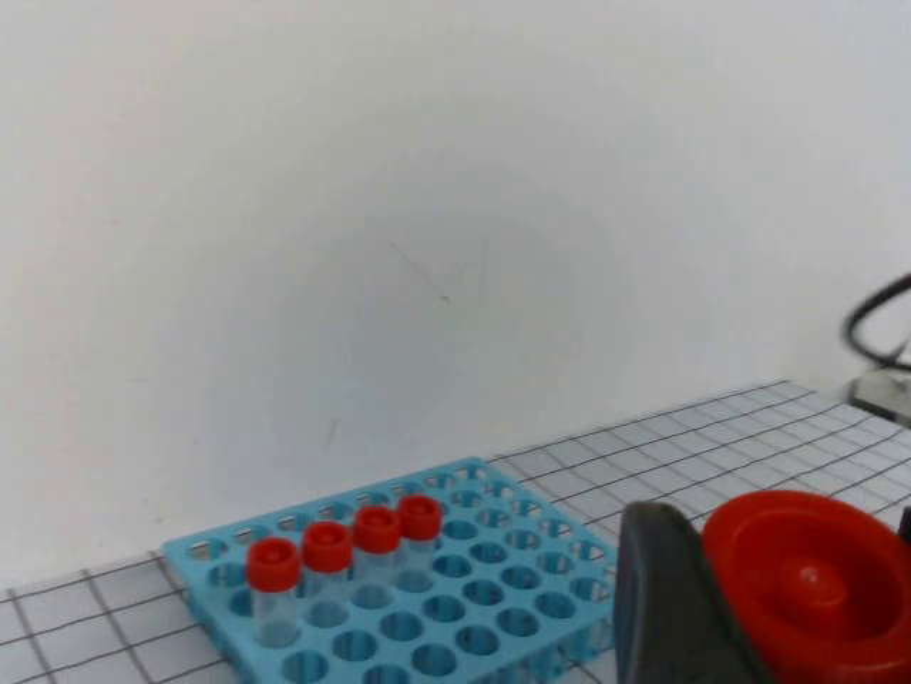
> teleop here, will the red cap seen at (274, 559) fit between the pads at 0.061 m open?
Yes
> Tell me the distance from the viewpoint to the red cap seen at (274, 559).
~0.513 m
